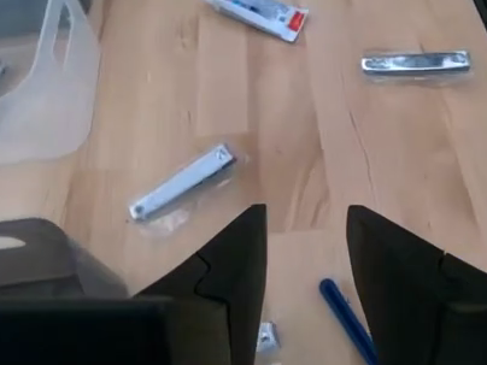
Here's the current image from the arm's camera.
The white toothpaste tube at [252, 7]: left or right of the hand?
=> Left
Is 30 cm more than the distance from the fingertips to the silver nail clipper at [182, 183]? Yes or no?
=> Yes
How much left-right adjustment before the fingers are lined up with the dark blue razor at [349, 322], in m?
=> 0.034 m to the right
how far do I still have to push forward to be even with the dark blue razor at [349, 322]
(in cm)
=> 8.4 cm
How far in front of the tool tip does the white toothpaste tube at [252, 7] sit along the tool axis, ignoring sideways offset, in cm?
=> 26.6 cm
